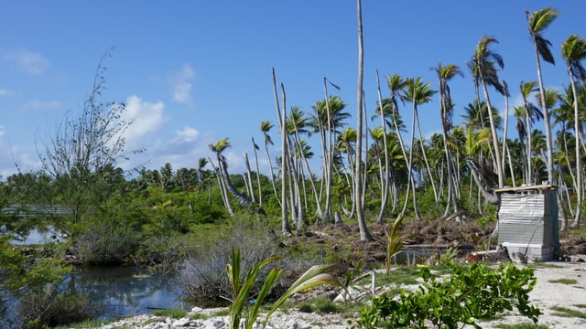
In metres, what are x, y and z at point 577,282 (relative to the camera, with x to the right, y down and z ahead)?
(5.84, 2.44, 11.08)

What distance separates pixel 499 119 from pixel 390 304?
42050 mm

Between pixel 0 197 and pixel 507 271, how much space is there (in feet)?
27.0

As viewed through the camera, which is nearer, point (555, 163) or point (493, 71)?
point (493, 71)

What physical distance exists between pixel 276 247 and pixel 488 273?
9.24 meters

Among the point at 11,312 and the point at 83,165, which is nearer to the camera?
the point at 11,312

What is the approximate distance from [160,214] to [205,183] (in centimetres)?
5182

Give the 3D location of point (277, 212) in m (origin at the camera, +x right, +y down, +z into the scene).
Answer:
(-1.24, 3.93, 44.09)

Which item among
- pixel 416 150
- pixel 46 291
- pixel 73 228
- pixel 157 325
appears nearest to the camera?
pixel 157 325

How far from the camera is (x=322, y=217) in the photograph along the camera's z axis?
3691cm

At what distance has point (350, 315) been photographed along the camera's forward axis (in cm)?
825

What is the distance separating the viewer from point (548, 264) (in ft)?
45.7

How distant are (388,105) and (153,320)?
3522cm

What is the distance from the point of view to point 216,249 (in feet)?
40.7

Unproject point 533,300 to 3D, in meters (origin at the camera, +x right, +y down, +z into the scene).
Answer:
(4.02, 2.27, 9.02)

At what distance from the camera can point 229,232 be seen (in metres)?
13.7

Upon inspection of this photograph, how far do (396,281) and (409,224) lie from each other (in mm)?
19280

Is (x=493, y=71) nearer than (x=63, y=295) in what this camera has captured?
No

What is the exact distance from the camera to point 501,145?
49812 mm

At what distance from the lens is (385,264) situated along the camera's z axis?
16.4m

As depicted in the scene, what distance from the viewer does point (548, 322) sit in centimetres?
746

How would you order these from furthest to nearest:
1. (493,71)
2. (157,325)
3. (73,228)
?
(493,71), (73,228), (157,325)

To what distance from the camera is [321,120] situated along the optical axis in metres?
39.5
